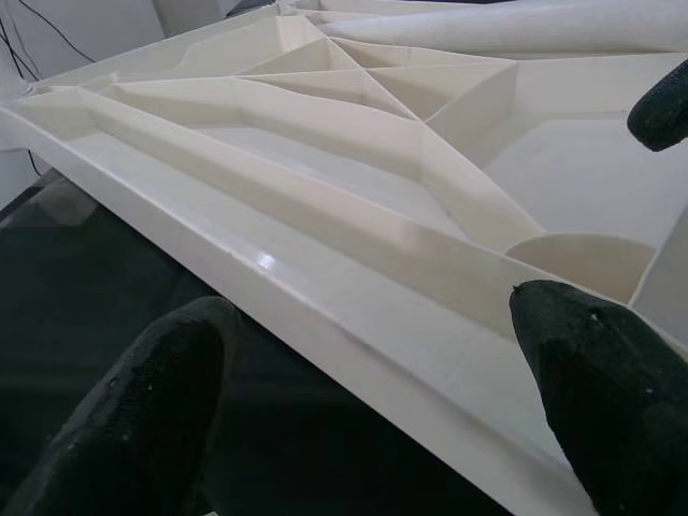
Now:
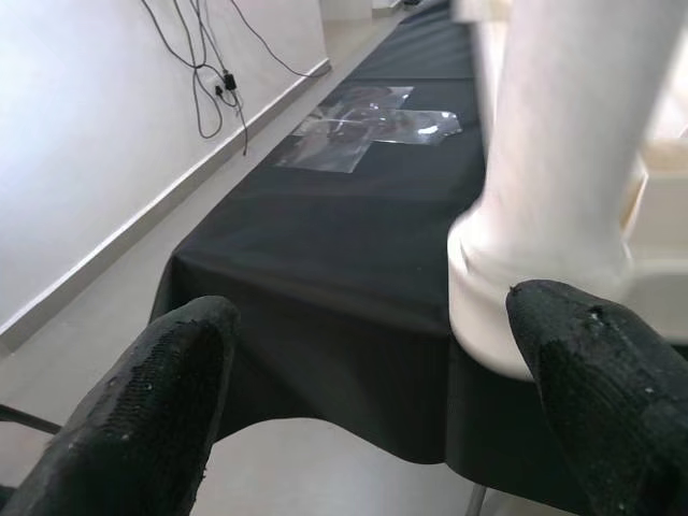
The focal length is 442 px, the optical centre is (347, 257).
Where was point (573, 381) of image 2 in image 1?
on the gripper
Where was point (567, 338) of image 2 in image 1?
on the gripper
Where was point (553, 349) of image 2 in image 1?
on the gripper
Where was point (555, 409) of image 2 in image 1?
on the gripper
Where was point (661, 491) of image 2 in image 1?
on the gripper
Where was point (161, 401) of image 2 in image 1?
on the gripper
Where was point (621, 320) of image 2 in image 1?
on the gripper
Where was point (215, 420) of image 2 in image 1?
on the gripper
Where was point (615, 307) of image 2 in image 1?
on the gripper
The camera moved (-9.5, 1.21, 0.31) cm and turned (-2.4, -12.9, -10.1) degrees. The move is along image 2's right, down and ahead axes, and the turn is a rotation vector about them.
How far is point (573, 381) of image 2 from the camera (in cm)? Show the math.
Match in image 1: it moves with the camera, so can't triangulate
Estimated depth ≈ 7.1 cm
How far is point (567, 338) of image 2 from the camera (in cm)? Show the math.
Match in image 1: it moves with the camera, so can't triangulate
Estimated depth ≈ 7.5 cm
